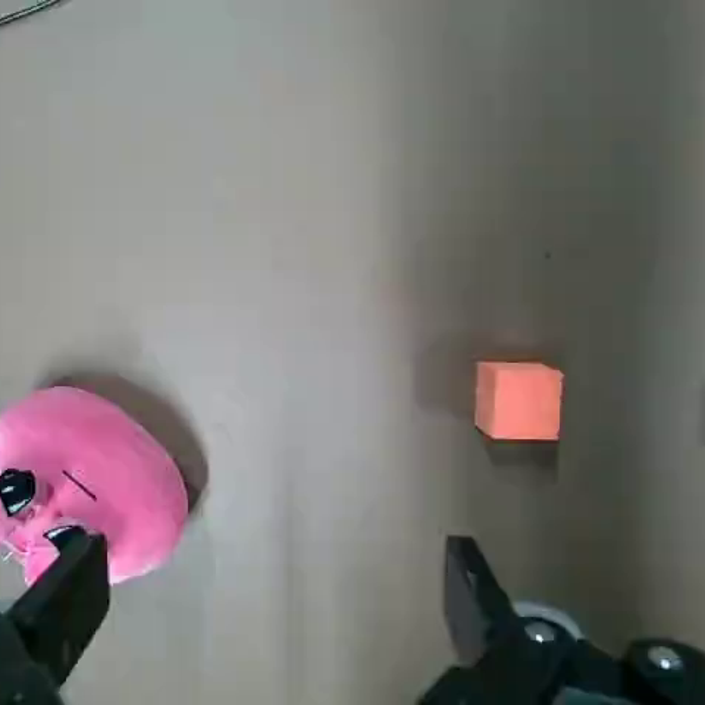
Q: If the camera image were flipped horizontally, on which side of the orange foam block @ (517, 392) would the rounded pink plush toy appear, left or right? Answer in JSON.
A: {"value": "right"}
Q: If the orange foam block @ (517, 392) were shoved straight toward the rounded pink plush toy, which way would it slide in the camera's view, right or left? Answer in JSON.
A: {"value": "left"}
